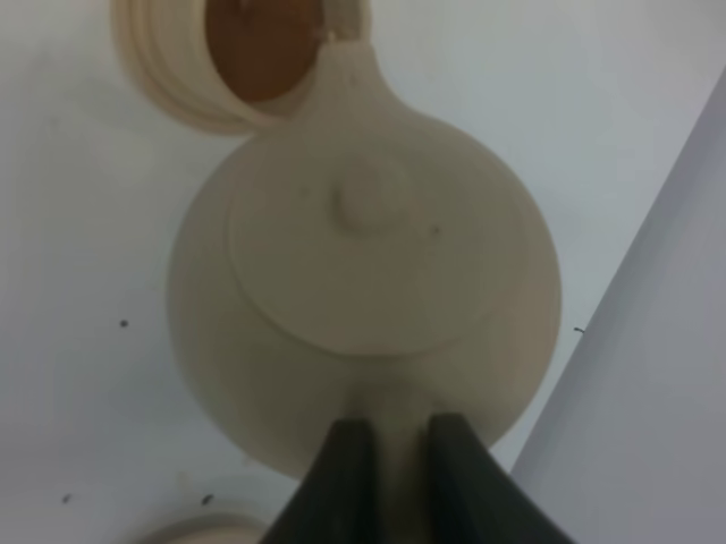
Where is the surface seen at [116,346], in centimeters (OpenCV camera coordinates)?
(-9.0, 2.7, 25.1)

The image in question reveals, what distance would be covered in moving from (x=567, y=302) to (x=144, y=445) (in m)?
0.253

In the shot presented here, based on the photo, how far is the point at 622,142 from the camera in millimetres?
380

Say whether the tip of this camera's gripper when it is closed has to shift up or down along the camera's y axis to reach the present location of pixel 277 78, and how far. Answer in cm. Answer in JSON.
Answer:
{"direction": "up", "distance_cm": 9.5}

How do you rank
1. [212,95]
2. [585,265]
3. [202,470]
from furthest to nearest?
[585,265], [202,470], [212,95]

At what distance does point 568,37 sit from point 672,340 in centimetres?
19.4

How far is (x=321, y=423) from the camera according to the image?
13.4cm

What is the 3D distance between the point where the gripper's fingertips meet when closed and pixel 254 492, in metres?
0.215

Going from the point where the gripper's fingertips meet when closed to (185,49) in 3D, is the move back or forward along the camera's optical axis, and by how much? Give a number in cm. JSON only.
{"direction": "forward", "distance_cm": 8.6}

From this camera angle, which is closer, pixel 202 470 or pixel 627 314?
pixel 202 470

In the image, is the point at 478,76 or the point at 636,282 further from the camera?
the point at 636,282

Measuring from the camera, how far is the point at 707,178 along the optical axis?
0.425m

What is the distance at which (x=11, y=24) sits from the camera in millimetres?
197

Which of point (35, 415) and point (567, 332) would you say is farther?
point (567, 332)

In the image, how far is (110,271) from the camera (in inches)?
9.46

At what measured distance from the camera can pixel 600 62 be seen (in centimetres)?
34.6

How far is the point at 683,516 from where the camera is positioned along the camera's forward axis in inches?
14.76

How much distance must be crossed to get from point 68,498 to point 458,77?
22.9 cm

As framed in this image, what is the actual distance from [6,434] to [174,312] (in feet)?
0.226

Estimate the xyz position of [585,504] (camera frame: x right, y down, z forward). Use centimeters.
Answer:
(13.3, 14.0, 42.0)

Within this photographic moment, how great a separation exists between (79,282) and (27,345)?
0.087 feet

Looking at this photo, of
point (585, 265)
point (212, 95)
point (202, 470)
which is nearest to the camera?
point (212, 95)

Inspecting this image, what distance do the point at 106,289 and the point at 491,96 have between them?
0.184m

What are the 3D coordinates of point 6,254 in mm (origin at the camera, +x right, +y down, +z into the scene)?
(-113, -6, 219)

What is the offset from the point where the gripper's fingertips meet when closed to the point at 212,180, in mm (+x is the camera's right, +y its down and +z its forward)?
(-56, -62, 121)

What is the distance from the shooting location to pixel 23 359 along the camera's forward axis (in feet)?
0.769

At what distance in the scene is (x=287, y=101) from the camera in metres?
0.239
